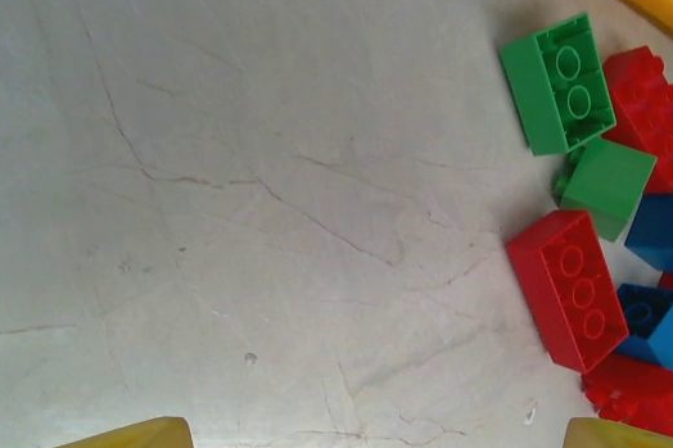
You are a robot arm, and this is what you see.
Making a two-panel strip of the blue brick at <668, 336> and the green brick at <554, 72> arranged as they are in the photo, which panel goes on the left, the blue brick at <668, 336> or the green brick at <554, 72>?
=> the green brick
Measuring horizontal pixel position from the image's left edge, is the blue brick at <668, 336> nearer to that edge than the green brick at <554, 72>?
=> no
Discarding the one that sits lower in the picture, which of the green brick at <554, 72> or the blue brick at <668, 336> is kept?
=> the green brick
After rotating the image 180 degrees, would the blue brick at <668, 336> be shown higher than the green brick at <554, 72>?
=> yes
